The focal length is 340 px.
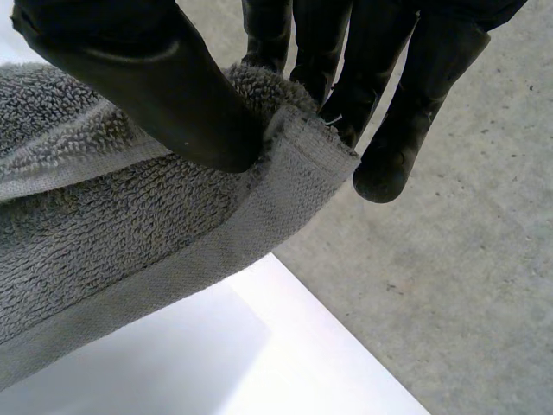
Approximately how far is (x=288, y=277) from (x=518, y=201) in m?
0.362

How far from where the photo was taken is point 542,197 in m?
0.466

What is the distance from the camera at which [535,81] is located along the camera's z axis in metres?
0.456

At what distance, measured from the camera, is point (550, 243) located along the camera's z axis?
1.534ft

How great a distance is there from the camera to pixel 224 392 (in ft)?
1.161

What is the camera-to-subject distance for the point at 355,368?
514mm

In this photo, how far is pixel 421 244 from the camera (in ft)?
1.730

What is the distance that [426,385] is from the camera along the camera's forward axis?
545mm

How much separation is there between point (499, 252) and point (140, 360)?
492 millimetres

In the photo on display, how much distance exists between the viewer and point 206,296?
43.0cm

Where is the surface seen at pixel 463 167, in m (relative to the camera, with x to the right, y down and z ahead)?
(0.279, -0.055, 0.496)

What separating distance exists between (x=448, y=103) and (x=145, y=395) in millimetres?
524

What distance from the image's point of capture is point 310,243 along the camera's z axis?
590mm

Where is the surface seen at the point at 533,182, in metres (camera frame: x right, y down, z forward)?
(0.361, -0.030, 0.468)

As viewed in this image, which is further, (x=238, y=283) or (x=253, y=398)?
(x=238, y=283)

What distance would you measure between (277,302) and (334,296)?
119 millimetres

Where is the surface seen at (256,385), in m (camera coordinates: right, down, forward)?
(-0.020, 0.205, 0.385)

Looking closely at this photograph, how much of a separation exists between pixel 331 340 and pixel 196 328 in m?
0.239

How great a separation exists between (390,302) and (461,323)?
4.19 inches

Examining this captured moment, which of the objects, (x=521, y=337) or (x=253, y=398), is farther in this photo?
(x=521, y=337)
